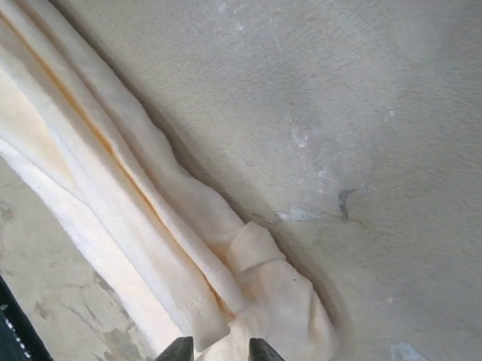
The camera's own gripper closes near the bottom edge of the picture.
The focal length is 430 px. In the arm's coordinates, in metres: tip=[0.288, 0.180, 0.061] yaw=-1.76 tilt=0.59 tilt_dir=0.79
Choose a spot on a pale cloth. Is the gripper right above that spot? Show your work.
Pale cloth: at (207, 284)
Going straight down, the gripper lands at: (258, 298)
Offset right in the image ≈ -0.016 m
Offset up in the image ≈ 0.009 m
Image right, in the arm's axes = (cos(yaw), sin(yaw)) = (cos(-1.76), sin(-1.76)) = (-0.188, -0.982)
Image up, in the arm's axes = (-sin(yaw), cos(yaw)) = (0.982, -0.188)
Move = offset right * image right + offset up * image up = -0.016 * (-0.188, -0.982) + 0.009 * (0.982, -0.188) = (0.012, 0.014) m
Target = tip + move = (0.288, 0.180) + (0.012, 0.014) = (0.300, 0.194) m
Length of the move = sqrt(0.012^2 + 0.014^2) = 0.018 m
Lined up (within 0.02 m)? 0.018 < 0.02, so yes
